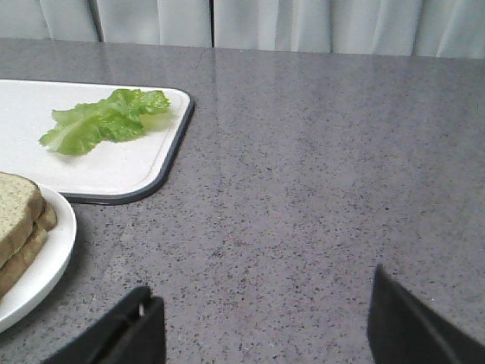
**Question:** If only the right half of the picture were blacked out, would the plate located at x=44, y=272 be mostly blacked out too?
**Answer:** no

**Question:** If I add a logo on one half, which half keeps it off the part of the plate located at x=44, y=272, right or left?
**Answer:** right

